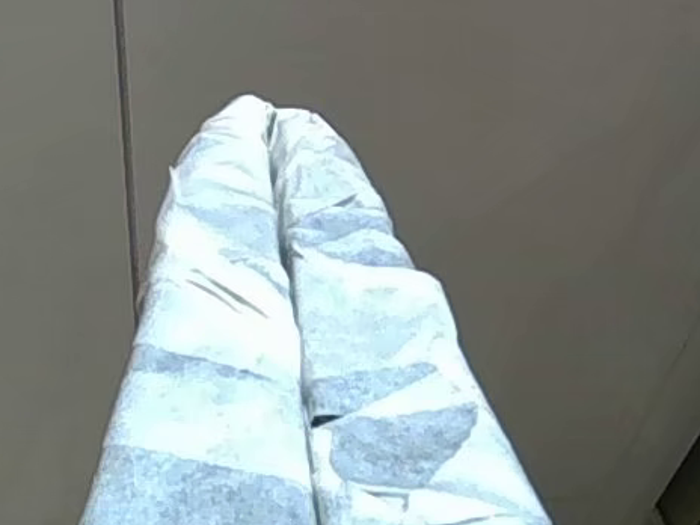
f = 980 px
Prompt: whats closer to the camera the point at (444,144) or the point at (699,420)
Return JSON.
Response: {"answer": "point at (444,144)"}

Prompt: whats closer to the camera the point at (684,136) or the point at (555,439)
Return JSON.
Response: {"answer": "point at (684,136)"}

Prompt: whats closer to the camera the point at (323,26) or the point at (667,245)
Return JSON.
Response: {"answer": "point at (323,26)"}

